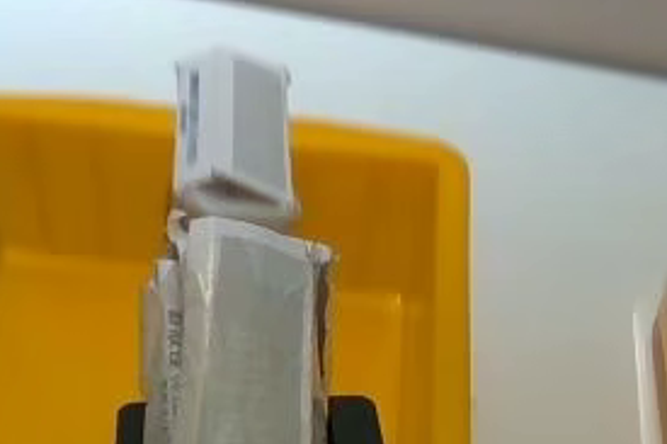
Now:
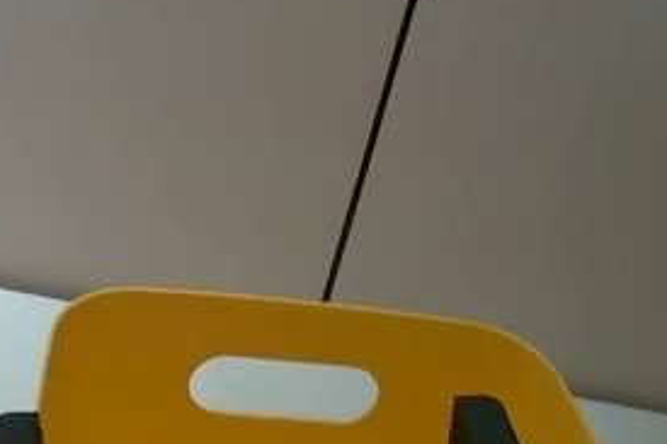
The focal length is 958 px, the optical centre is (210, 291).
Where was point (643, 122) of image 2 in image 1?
out of view
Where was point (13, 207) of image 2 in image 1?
out of view
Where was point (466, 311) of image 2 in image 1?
out of view
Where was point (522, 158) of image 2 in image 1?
out of view
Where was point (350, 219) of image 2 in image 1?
out of view
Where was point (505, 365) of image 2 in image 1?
out of view
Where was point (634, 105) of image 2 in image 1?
out of view
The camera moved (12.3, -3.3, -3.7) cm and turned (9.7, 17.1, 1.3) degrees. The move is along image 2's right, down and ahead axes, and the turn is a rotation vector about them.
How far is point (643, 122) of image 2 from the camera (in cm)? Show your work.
Same point in image 1: out of view, so can't triangulate
Depth by eye ≈ 46.2 cm
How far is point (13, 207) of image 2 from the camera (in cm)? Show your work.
Same point in image 1: out of view, so can't triangulate
Depth by eye ≈ 52.6 cm
